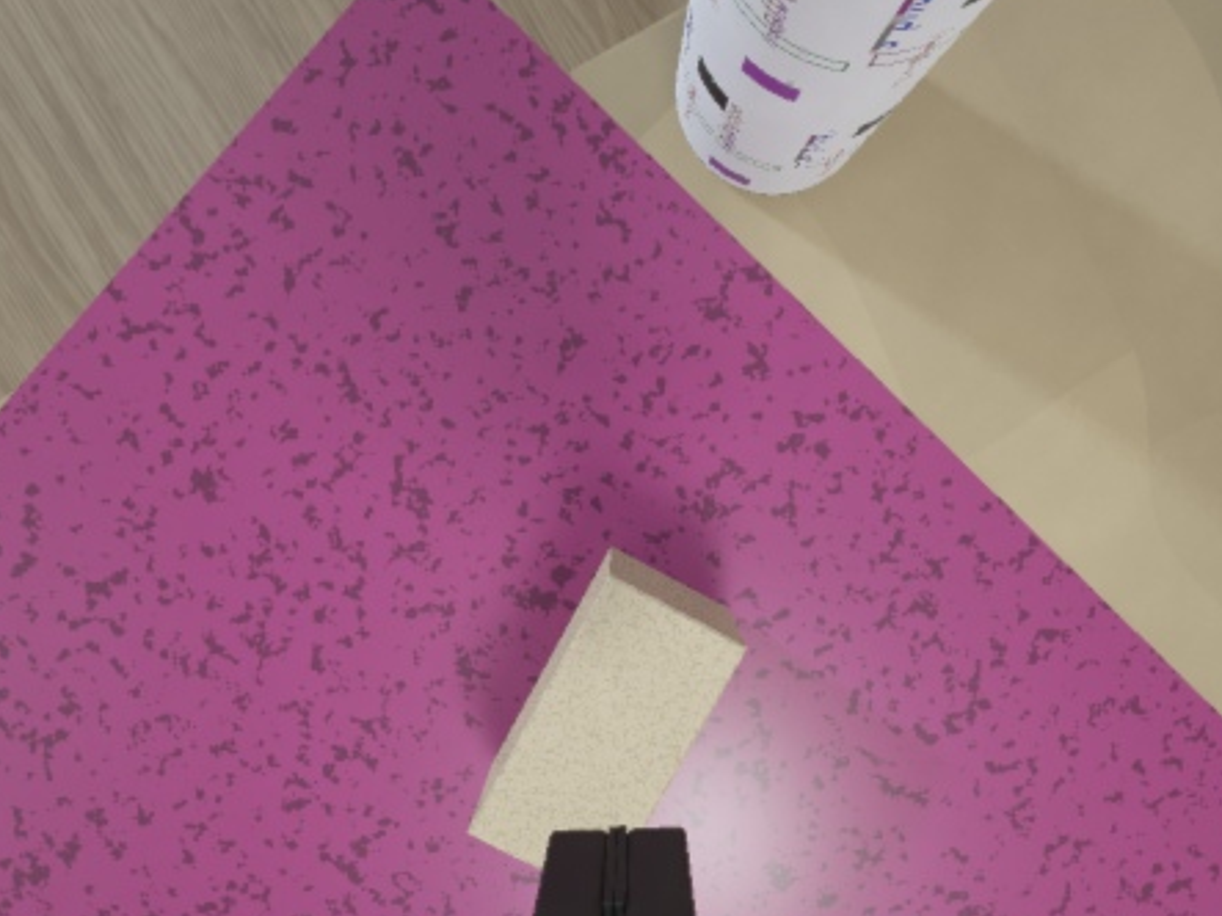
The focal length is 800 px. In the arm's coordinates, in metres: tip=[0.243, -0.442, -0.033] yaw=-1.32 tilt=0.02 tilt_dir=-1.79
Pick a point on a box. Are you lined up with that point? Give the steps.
Box: pixel (611, 710)
Spot straight below the gripper: (620, 749)
Offset right in the image ≈ -0.002 m
Offset up in the image ≈ 0.010 m
Image right, in the arm's axes = (cos(yaw), sin(yaw)) = (cos(-1.32), sin(-1.32)) = (0.248, -0.969)
Image up, in the arm's axes = (-sin(yaw), cos(yaw)) = (0.969, 0.248)
Move = offset right · image right + offset up · image up = -0.002 · (0.248, -0.969) + 0.010 · (0.969, 0.248) = (0.009, 0.004) m
Goal = tip + move = (0.243, -0.442) + (0.009, 0.004) = (0.252, -0.438) m
Length of the move = √(0.009² + 0.004²) = 0.010 m
Lined up (within 0.02 m)? 0.010 < 0.02, so yes
